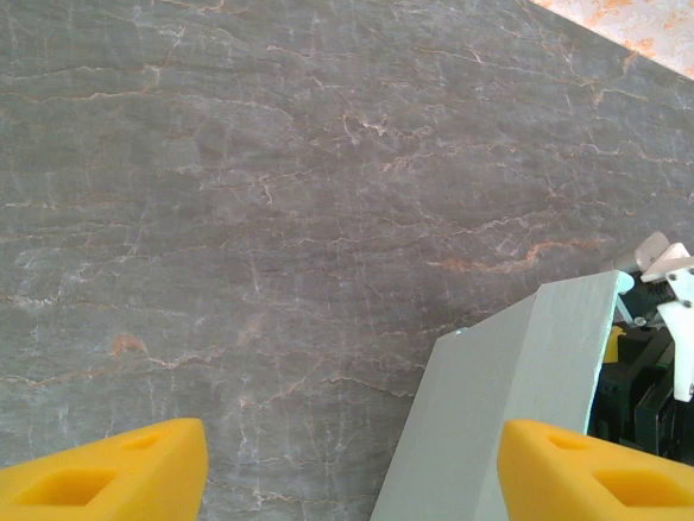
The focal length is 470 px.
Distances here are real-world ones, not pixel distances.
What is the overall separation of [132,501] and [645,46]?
645 mm

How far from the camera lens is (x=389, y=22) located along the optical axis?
16.50 inches

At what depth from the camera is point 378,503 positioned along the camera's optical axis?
0.973 ft

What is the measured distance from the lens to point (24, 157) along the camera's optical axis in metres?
0.298

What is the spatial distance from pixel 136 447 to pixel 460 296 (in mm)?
311

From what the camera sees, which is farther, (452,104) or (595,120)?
(595,120)

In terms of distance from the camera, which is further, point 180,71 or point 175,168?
point 180,71

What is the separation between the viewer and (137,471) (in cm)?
6.9

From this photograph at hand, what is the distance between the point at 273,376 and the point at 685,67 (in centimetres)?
57.2

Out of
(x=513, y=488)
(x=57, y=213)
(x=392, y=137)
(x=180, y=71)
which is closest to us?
(x=513, y=488)

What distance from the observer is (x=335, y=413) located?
31.1 centimetres

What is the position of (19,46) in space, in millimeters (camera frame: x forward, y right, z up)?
(317, -223, 145)

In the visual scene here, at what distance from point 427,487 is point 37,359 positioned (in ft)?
0.769

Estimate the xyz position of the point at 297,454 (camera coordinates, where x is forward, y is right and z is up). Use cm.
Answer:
(29.6, -3.1, -12.4)

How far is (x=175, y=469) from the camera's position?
0.079 metres

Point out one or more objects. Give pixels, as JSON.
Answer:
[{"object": "paper box", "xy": [473, 391]}]

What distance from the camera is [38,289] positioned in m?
0.280

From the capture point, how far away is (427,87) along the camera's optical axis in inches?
16.16
